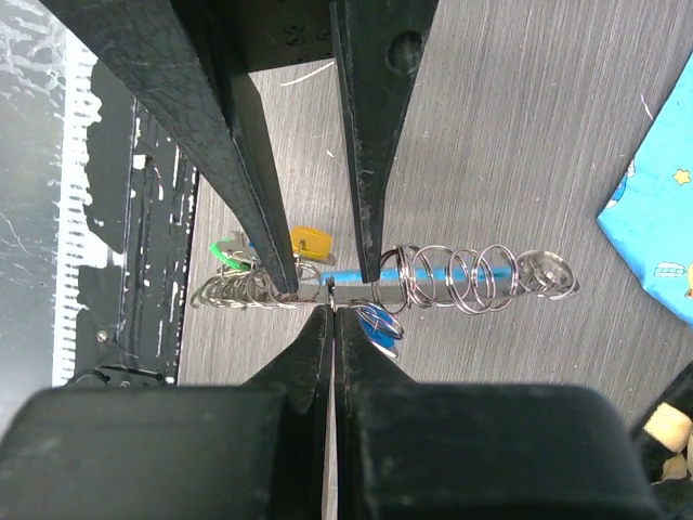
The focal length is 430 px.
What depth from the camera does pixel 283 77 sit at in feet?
1.216

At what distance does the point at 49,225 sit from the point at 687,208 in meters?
0.570

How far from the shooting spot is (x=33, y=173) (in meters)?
0.397

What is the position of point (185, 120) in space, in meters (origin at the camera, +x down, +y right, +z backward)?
(-0.033, -0.036, -0.097)

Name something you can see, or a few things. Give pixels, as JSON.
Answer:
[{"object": "keyring", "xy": [432, 284]}]

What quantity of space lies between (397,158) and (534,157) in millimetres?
119

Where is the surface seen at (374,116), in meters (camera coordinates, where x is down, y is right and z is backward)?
(-0.036, 0.008, -0.103)

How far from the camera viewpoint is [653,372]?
0.397 meters

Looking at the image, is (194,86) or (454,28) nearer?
(194,86)

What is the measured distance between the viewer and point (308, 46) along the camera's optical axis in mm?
134

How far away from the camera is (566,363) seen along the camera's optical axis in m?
0.401

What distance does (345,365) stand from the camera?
0.091m

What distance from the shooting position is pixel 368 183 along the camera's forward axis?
11.7cm

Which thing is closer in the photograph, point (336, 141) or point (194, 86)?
point (194, 86)

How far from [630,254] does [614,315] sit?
0.062 metres

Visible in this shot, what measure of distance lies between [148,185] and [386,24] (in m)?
0.362

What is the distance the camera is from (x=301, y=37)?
128mm

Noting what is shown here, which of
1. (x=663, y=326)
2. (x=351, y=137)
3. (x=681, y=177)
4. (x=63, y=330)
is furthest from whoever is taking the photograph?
(x=63, y=330)
